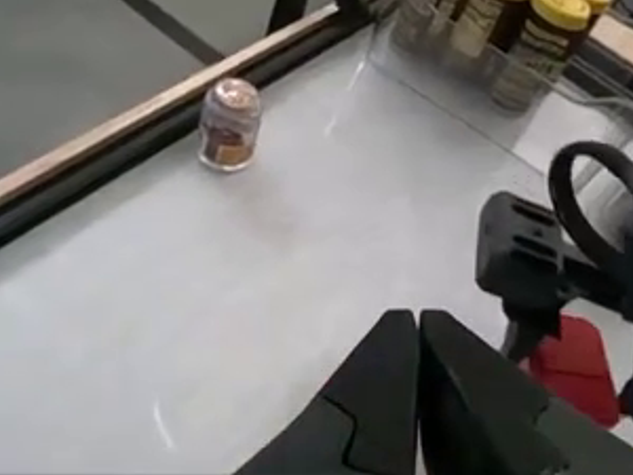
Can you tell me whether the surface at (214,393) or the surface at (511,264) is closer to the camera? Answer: the surface at (511,264)
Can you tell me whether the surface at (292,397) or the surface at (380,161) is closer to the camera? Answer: the surface at (292,397)
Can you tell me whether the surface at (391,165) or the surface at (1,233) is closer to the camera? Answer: the surface at (1,233)
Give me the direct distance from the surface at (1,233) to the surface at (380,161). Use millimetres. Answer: about 275 mm
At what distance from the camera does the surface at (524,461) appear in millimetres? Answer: about 60 mm
